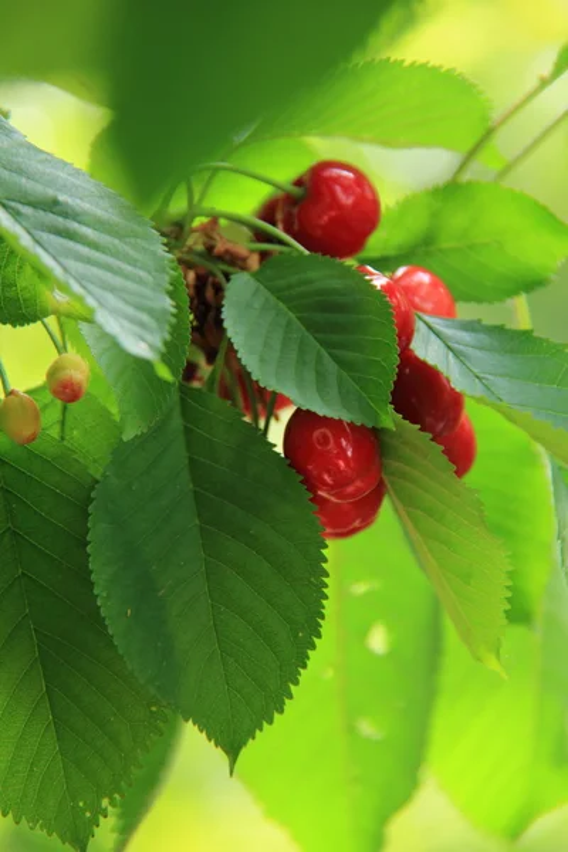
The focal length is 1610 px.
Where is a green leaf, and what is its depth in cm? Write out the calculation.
Position in the image: (208, 567)
Endpoints: (182, 391), (233, 763)
Apparent size = sqrt((233 - 182)^2 + (763 - 391)^2) = 375 px
Actual size ≈ 8.0 cm
Distance from the camera = focal length * actual size / apparent size = 1610 * 8.0 / 375 = 34.3 cm
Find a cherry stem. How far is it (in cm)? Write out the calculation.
Position in the image: (250, 225)
Endpoints: (196, 206), (308, 252)
Apparent size = sqrt((308 - 196)^2 + (252 - 206)^2) = 121 px
Actual size ≈ 2.9 cm
Distance from the camera = focal length * actual size / apparent size = 1610 * 2.9 / 121 = 38.6 cm
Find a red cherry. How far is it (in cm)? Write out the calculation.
Position in the image: (332, 210)
Endpoints: (291, 236), (371, 183)
Apparent size = sqrt((371 - 291)^2 + (236 - 183)^2) = 96 px
Actual size ≈ 2.4 cm
Distance from the camera = focal length * actual size / apparent size = 1610 * 2.4 / 96 = 40.2 cm
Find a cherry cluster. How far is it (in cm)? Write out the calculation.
Position in the image: (415, 384)
Endpoints: (344, 165), (375, 517)
Apparent size = sqrt((375 - 344)^2 + (517 - 165)^2) = 353 px
Actual size ≈ 8.2 cm
Distance from the camera = focal length * actual size / apparent size = 1610 * 8.2 / 353 = 37.4 cm
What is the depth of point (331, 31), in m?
0.178
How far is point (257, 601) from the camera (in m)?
0.344
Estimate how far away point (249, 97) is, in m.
0.178
